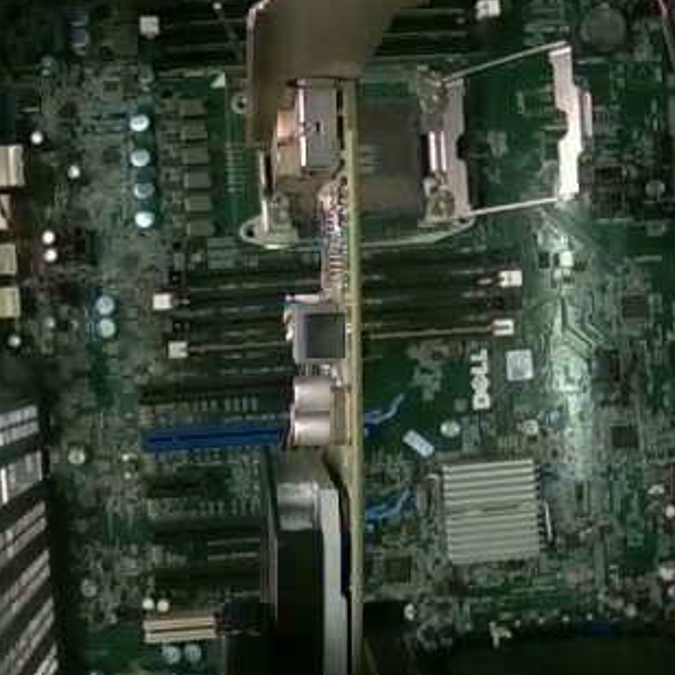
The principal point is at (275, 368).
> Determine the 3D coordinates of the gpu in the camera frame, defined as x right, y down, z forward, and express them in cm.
[1.0, 2.0, 14.5]
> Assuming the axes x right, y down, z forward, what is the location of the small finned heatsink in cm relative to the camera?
[9.5, 6.1, 38.0]
